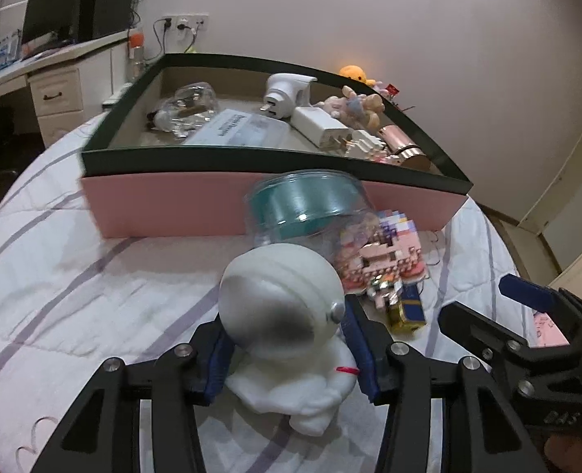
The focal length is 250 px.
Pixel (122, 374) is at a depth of 58 millimetres.
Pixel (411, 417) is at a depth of 46 millimetres.
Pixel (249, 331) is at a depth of 80 millimetres.
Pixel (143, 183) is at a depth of 105 millimetres.
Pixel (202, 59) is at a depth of 237 millimetres.
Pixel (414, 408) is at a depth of 49 millimetres.
